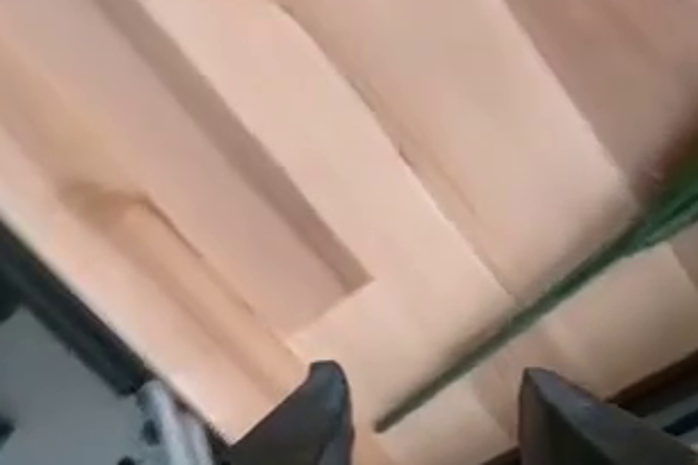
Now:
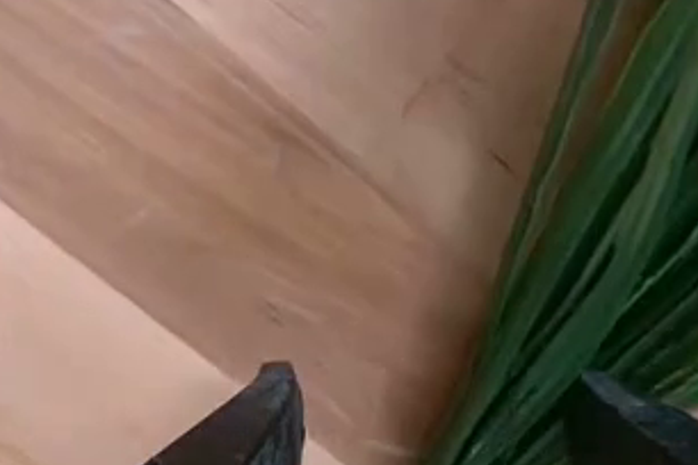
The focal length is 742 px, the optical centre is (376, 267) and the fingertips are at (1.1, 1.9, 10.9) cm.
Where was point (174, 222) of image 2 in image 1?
[591, 21]
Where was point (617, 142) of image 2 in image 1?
out of view
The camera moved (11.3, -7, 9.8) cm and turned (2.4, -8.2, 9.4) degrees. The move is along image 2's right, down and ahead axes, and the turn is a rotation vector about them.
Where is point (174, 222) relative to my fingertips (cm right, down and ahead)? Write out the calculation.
In image 1: (591, 21)
Lens distortion: small
With the camera's turn undone = (591, 21) rotated by (-2.4, 8.2, -9.4) degrees = (664, 2)
Shift in x = 664 - 174 = 490 px
Pixels from centre = 664 - 376 = 288 px
Depth = (focal length · move right - pixels from centre · move ahead) / shift = (742 · 11.3 - 288 · 9.8) / 490 = (8384.6 - 2822.4) / 490 = 5562.2 / 490 = 11.4 cm
Right of the camera = (x - centre x) · depth / focal length = (174 - 376) · 11.4 / 742 = -3.1 cm
Down from the camera = (y - centre y) · depth / focal length = (222 - 267) · 11.4 / 742 = -0.7 cm
Offset = (right, down, depth) - fingertips = (-3.1, -0.7, 11.4) - (1.1, 1.9, 10.9) = (-4.2, -2.6, 0.5) cm
Between the fingers? no
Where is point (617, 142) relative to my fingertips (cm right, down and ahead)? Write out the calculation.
In image 1: out of view, so can't triangulate
Depth ≈ 9.3 cm
Right of the camera = (x - centre x) · depth / focal length = (617 - 376) · 9.3 / 742 = 3.0 cm
Down from the camera = (y - centre y) · depth / focal length = (142 - 267) · 9.3 / 742 = -1.6 cm
Offset = (right, down, depth) - fingertips = (3.0, -1.6, 9.3) - (1.1, 1.9, 10.9) = (1.9, -3.5, -1.6) cm
Between the fingers? no
